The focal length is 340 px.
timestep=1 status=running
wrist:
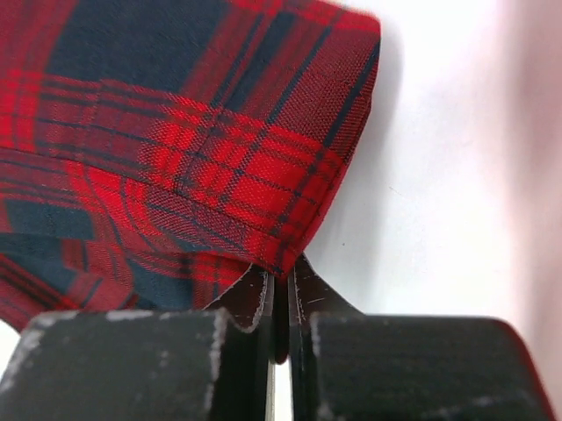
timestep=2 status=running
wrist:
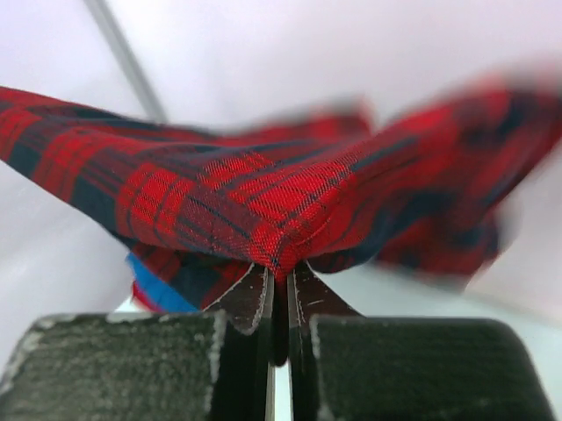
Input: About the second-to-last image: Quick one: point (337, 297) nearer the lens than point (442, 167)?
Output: Yes
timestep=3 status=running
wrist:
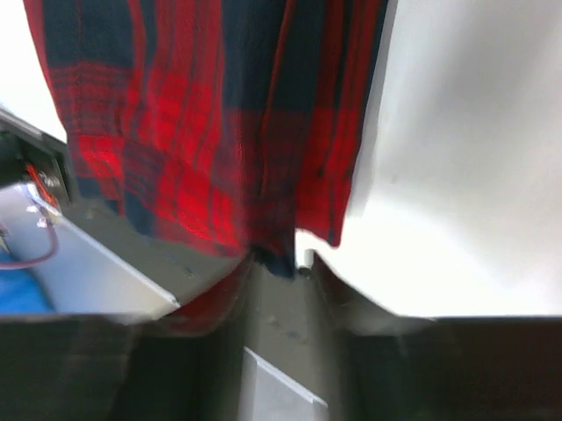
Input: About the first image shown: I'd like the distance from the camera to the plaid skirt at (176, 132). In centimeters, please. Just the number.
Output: 13.4
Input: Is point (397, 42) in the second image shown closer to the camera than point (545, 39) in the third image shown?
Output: No
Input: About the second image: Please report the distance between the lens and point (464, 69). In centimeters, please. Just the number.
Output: 37.3
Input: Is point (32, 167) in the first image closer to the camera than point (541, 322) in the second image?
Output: Yes
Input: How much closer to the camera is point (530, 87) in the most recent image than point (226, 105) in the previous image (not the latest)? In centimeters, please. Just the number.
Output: 50.9
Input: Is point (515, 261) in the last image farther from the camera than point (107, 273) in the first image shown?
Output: No
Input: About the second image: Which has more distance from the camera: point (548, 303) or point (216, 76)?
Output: point (216, 76)
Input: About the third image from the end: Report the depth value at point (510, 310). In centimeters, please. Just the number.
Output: 16.5
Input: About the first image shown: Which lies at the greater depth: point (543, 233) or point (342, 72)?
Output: point (543, 233)
